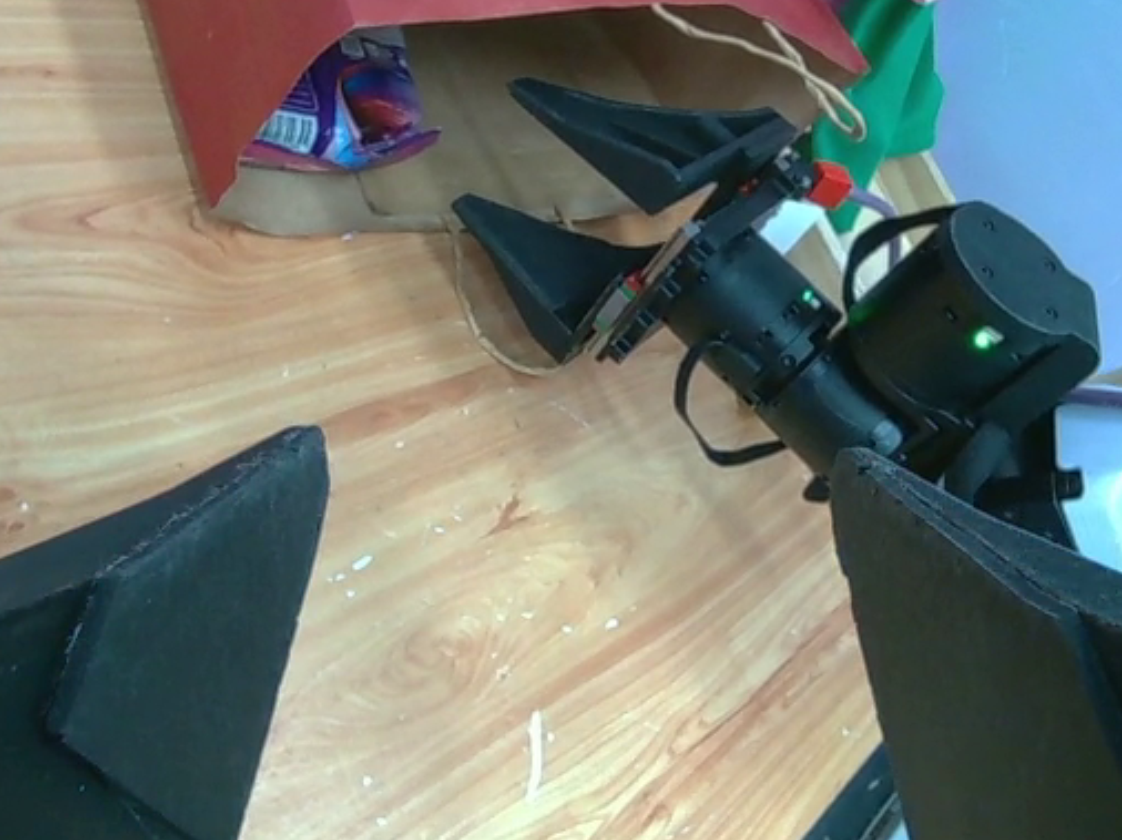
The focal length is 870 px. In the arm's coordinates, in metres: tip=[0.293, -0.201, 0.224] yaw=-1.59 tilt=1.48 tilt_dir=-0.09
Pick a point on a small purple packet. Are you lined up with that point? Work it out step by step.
Small purple packet: pixel (351, 116)
Going straight down, the gripper lands at: (222, 671)
Gap right in the image ≈ -0.011 m (measured in the arm's xy plane; from this camera angle, the point appears right of the landing spot)
Gap up in the image ≈ 0.236 m
Image right, in the arm's axes = (cos(yaw), sin(yaw)) = (cos(-1.59), sin(-1.59)) = (-0.019, -1.000)
Image up, in the arm's axes = (-sin(yaw), cos(yaw)) = (1.000, -0.019)
Move = gap right × image right + gap up × image up = -0.011 × (-0.019, -1.000) + 0.236 × (1.000, -0.019) = (0.236, 0.007) m
Goal = tip + move = (0.293, -0.201) + (0.236, 0.007) = (0.529, -0.194) m
Length of the move = √(0.236² + 0.007²) = 0.236 m
Lined up (within 0.02 m)? 0.236 ≥ 0.02, so no
